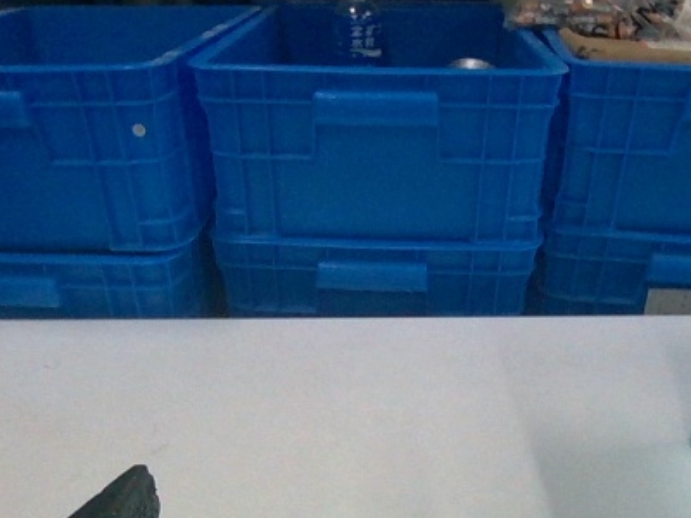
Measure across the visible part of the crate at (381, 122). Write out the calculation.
Actual size ≈ 28.5 cm
Endpoints: (209, 122), (548, 122)
Size in the image = 548 - 209 = 339 px
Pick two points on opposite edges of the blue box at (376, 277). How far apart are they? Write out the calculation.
Actual size ≈ 28.8 cm
Endpoints: (223, 275), (527, 280)
Size in the image = √((527 - 223)² + (280 - 275)²) = 304 px
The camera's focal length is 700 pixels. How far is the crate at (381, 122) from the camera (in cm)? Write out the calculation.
Distance = focal length · actual size / size in the image = 700 · 28.5 / 339 = 58.8 cm
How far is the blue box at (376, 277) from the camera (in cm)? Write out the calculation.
Distance = focal length · actual size / size in the image = 700 · 28.8 / 304 = 66.3 cm
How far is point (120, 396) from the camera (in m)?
0.525
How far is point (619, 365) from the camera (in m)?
0.562
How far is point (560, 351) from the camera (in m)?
0.579
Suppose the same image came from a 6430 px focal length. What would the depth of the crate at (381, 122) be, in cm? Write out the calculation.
Distance = focal length · actual size / size in the image = 6430 · 28.5 / 339 = 540.6 cm
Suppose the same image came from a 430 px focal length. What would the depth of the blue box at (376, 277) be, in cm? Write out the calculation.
Distance = focal length · actual size / size in the image = 430 · 28.8 / 304 = 40.7 cm
